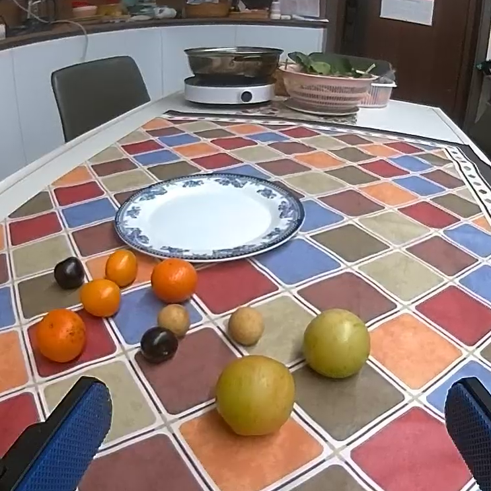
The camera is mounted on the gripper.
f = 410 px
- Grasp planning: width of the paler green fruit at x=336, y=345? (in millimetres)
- 45 mm
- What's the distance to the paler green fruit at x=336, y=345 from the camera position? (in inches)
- 10.4 in
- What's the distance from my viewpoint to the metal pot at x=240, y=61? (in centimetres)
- 88.3 cm
